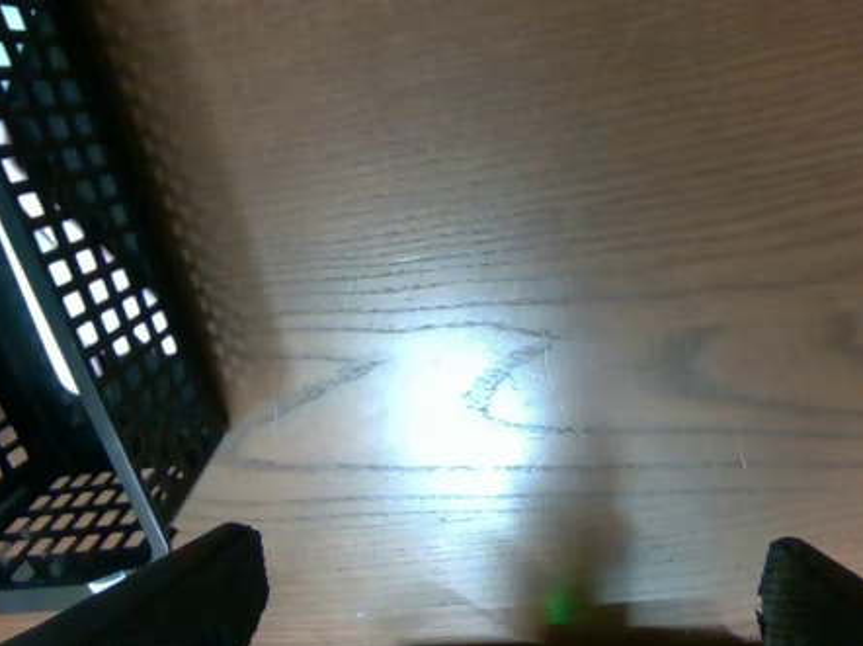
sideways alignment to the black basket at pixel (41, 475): Left: 24.4 centimeters
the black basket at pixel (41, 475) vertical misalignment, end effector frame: Down: 12.5 centimeters
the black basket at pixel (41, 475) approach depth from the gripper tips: 19.7 centimeters
